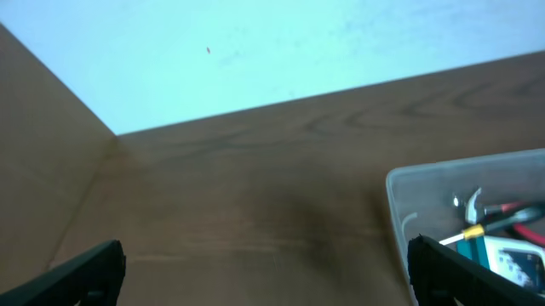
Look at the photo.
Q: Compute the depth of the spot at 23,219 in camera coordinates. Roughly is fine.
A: 50cm.
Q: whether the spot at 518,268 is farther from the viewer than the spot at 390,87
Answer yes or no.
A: No.
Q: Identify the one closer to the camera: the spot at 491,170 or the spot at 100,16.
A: The spot at 491,170.
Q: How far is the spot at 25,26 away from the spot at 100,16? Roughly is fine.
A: 15cm.
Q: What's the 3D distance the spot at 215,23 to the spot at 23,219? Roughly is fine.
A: 50cm.
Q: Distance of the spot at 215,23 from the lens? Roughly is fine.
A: 52cm.
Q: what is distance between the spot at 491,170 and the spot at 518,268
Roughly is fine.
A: 12cm.
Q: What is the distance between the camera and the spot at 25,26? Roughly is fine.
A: 52cm.
